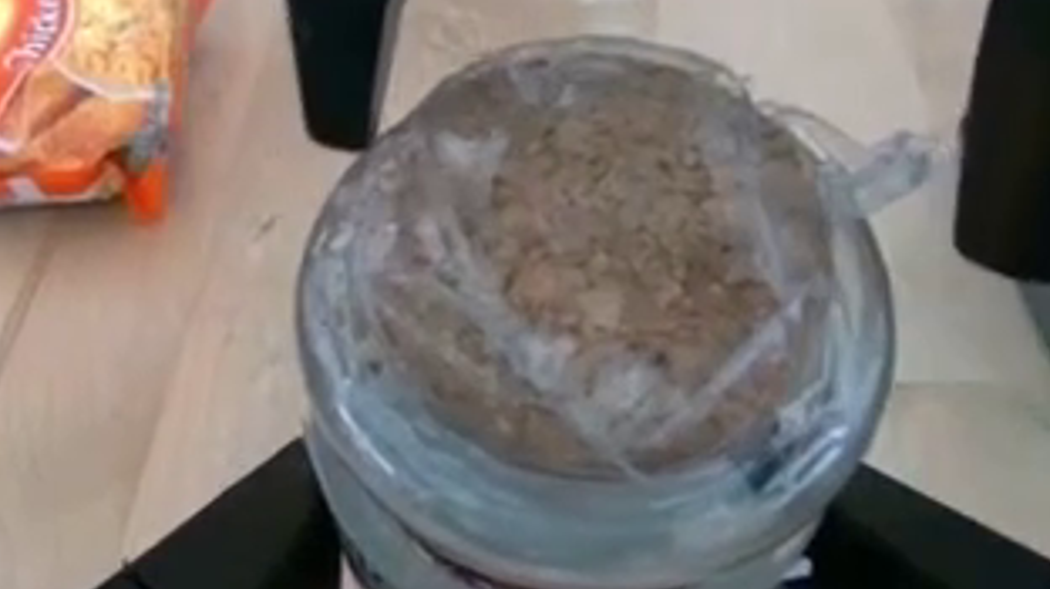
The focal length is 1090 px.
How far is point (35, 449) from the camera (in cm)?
27.3
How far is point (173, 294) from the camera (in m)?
0.312
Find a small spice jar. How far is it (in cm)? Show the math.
Position in the image: (597, 307)
Edges: (313, 225), (817, 524)
Size in the image = sqrt((817 - 313)**2 + (524 - 225)**2) = 586 px
Real size ~ 3.6 cm
Distance = focal length * real size / size in the image = 1090 * 3.6 / 586 = 6.7 cm
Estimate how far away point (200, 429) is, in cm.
27.7
